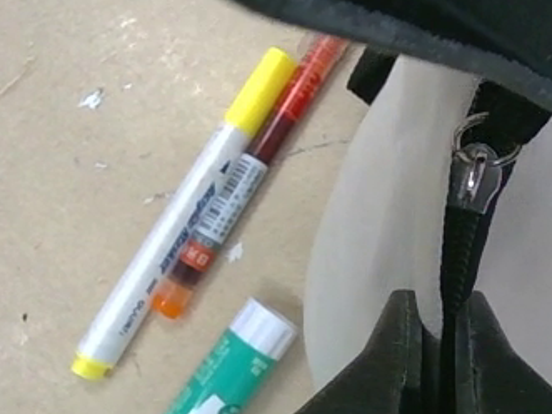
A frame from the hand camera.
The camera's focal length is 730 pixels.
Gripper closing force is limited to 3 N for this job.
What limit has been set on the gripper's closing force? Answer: The gripper's closing force is limited to 3 N.
If you measured straight from the small metal zipper slider near 477,172 to the spot at pixel 296,287 with a ruler, what would you get? No need to be exact. Answer: approx. 14 centimetres
please estimate depth for the small metal zipper slider near 477,172
No need to be exact. Answer: approx. 12 centimetres
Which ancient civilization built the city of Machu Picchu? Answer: The Inca
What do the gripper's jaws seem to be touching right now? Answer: A black zipper strip
How far off is the black strip near 456,259 from whoever took this picture? No need to be exact. Answer: approx. 12 centimetres
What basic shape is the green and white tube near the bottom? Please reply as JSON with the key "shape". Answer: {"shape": "cylinder"}
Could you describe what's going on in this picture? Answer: Two pens and a green and white tube lie on a worn beige surface with a few pale flecks on it. To the right is a whitish item with black trim and a metal zipper pull, and dark gripper fingers reach in around the zipper from the bottom edge.
